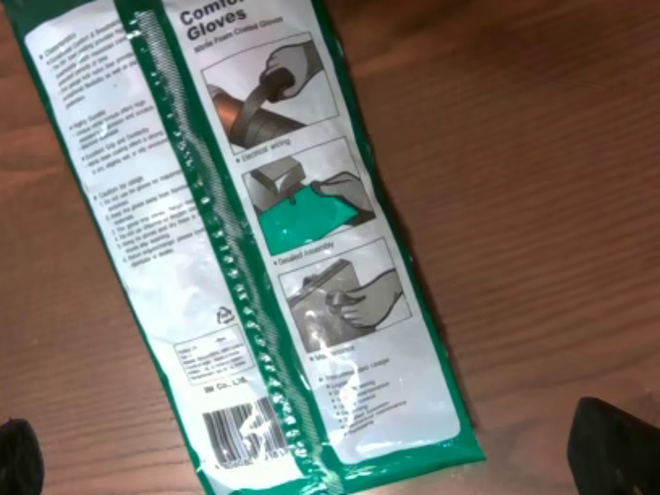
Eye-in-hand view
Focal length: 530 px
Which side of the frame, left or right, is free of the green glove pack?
right
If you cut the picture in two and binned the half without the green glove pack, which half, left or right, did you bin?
right
